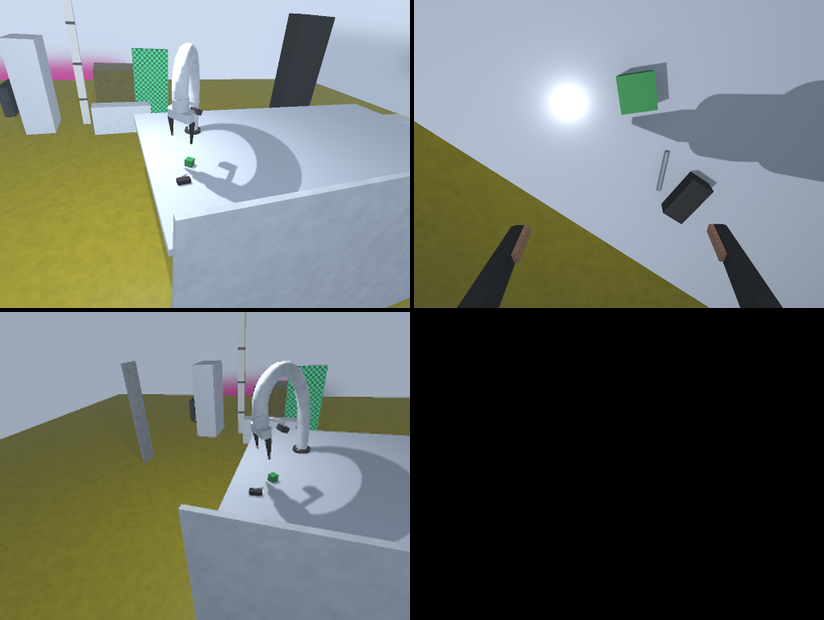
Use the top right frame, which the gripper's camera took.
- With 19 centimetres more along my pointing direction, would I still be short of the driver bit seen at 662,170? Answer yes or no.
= no
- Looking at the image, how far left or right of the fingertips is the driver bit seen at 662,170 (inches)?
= right by 1.9
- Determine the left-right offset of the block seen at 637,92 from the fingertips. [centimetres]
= right by 1.7
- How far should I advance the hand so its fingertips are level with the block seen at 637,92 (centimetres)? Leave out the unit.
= 11.7
